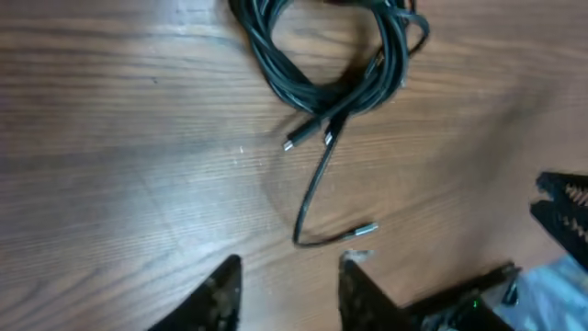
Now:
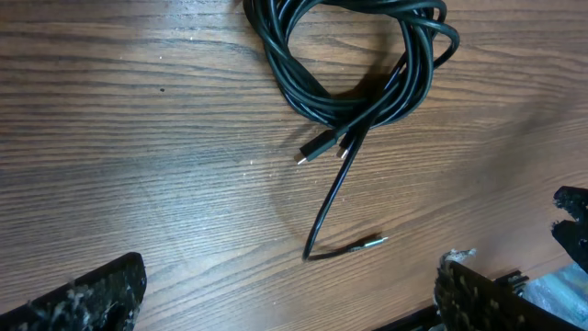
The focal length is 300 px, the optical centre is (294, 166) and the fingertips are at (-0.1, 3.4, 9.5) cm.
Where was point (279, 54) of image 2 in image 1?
[263, 45]
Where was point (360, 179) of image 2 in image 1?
[348, 169]
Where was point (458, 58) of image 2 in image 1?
[436, 51]
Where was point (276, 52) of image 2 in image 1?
[260, 43]
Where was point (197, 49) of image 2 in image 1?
[187, 43]
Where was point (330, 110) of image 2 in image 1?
[314, 100]
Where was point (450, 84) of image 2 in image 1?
[429, 76]
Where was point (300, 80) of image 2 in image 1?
[285, 70]
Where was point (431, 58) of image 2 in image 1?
[405, 46]
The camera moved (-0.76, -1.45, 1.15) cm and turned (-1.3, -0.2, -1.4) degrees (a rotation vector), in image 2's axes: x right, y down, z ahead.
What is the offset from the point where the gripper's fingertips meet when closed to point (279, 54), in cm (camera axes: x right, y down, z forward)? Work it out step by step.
Match in image 1: (263, 45)
Lens distortion: small
With the camera's turn undone = (263, 45) rotated by (1.3, 0.2, 1.4) degrees = (267, 36)
Parallax in y = 36 − 54 = -18 px
Pixels from centre = 36 − 166 = -130 px
Depth = (focal length × move down − pixels from centre × move ahead) / parallax = (300 × (-1.45) − (-130) × 1.15) / (-18) = (-435 − (-149.5)) / (-18) = -285.5 / (-18) = 15.9 cm
Right of the camera = (x − centre x) × depth / focal length = (279 − 294) × 15.9 / 300 = -0.8 cm
Down from the camera = (y − centre y) × depth / focal length = (54 − 166) × 15.9 / 300 = -5.9 cm
From the fingertips = (right, down, depth) − fingertips = (-0.8, -5.9, 15.9) − (-0.1, 3.4, 9.5) = (-0.7, -9.3, 6.4) cm
Between the fingers? no
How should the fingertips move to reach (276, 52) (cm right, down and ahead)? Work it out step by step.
Match in image 1: (260, 43)
Lens distortion: small
With the camera's turn undone = (260, 43) rotated by (1.3, 0.2, 1.4) degrees = (264, 34)
Parallax in y = 34 − 52 = -18 px
Pixels from centre = 34 − 166 = -132 px
Depth = (focal length × move down − pixels from centre × move ahead) / parallax = (300 × (-1.45) − (-132) × 1.15) / (-18) = (-435 − (-151.8)) / (-18) = -283.2 / (-18) = 15.7 cm
Right of the camera = (x − centre x) × depth / focal length = (276 − 294) × 15.7 / 300 = -0.9 cm
Down from the camera = (y − centre y) × depth / focal length = (52 − 166) × 15.7 / 300 = -6.0 cm
From the fingertips = (right, down, depth) − fingertips = (-0.9, -6.0, 15.7) − (-0.1, 3.4, 9.5) = (-0.8, -9.4, 6.2) cm
Between the fingers? no
